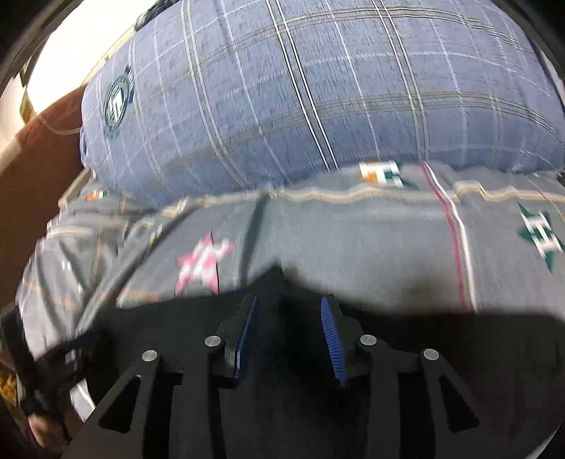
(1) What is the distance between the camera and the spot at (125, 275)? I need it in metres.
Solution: Somewhere near 0.278 m.
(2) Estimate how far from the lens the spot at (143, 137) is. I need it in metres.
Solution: Depth: 0.323 m.
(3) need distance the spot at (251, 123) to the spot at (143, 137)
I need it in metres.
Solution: I get 0.237 m.
